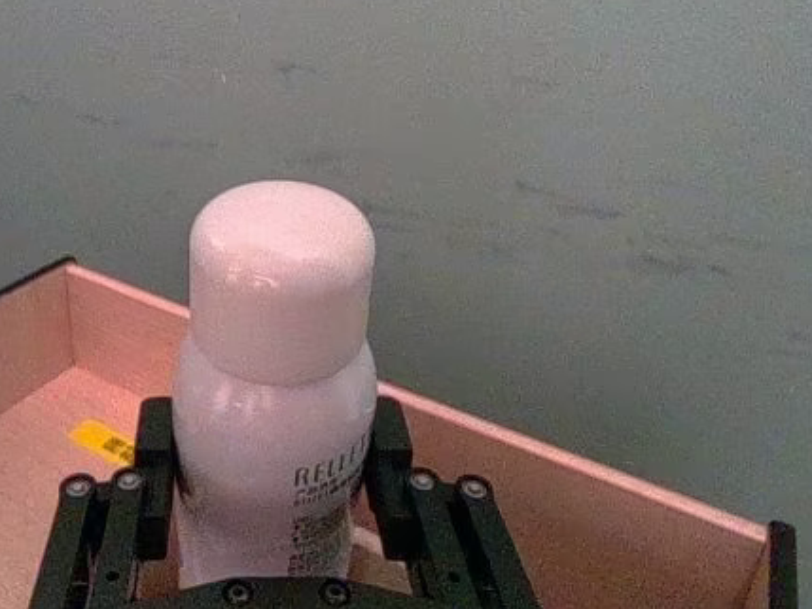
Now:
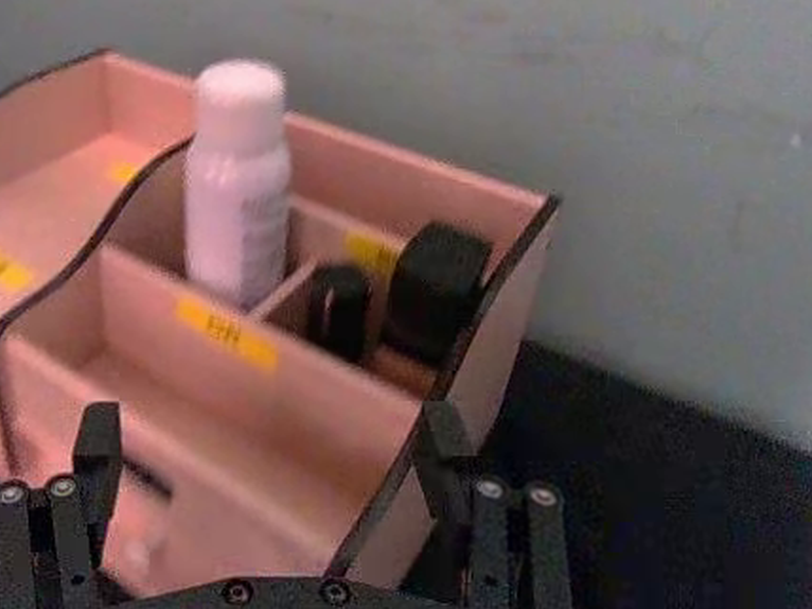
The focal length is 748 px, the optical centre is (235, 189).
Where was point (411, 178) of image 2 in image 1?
[529, 472]
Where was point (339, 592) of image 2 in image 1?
on the gripper
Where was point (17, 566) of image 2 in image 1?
on the gripper
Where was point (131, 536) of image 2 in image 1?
out of view
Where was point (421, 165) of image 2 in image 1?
[544, 455]
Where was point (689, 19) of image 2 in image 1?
out of view
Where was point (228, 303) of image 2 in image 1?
out of view
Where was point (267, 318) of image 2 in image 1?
out of view
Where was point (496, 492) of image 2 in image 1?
on the gripper
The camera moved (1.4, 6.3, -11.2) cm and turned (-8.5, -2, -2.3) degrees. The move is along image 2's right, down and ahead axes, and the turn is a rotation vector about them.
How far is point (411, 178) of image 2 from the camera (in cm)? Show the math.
In image 1: (529, 472)
Lens distortion: small
Without the rotation = (529, 472) rotated by (8.5, 2, 2.3) degrees = (537, 366)
Disparity in y = 366 - 178 = 188 px
Pixels from centre = 366 - 189 = 177 px
Depth = (focal length * move down - pixels from centre * move ahead) / disparity = (748 * 6.3 - 177 * (-11.2)) / 188 = (4712.4 - (-1982.4)) / 188 = 6694.8 / 188 = 35.6 cm
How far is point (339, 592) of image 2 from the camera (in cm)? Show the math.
In image 1: it moves with the camera, so can't triangulate
Depth ≈ 10.3 cm
